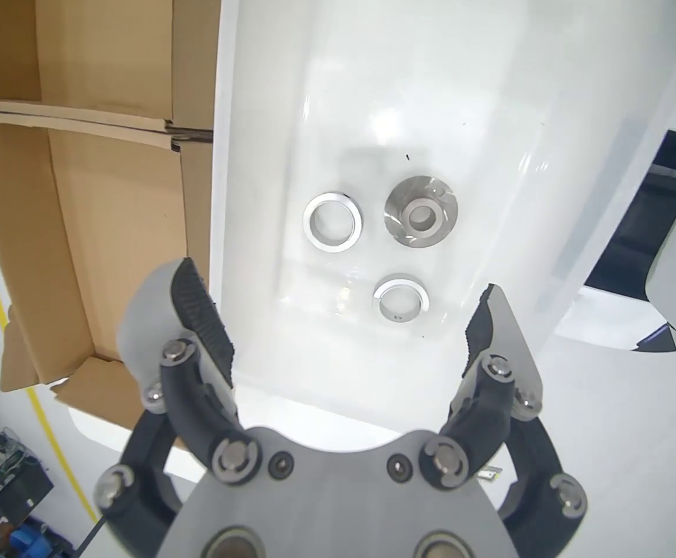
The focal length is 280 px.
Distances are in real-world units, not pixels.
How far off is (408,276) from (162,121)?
210 millimetres

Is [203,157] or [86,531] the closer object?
[203,157]

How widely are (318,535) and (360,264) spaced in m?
0.210

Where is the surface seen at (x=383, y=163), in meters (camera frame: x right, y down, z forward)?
(0.035, -0.089, 0.212)

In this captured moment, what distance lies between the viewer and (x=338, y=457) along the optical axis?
0.202 feet

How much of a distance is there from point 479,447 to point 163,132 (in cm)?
22.0

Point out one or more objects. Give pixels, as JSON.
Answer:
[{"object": "smooth ring", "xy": [331, 221]}, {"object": "clear tray", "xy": [419, 77]}, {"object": "cut ring", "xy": [399, 299]}]

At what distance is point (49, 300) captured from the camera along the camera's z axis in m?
0.307

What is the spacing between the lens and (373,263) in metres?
0.247

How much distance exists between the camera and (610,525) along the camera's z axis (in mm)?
1334

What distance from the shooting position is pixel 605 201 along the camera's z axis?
0.194 meters

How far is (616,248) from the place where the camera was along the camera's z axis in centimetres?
52.7

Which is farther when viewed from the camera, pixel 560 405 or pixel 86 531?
pixel 86 531

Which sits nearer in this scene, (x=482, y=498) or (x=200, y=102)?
(x=482, y=498)

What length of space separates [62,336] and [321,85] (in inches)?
16.32

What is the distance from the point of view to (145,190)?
0.846ft

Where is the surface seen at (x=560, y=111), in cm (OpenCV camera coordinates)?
(15.2, -11.5, 17.8)

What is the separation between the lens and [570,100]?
174mm
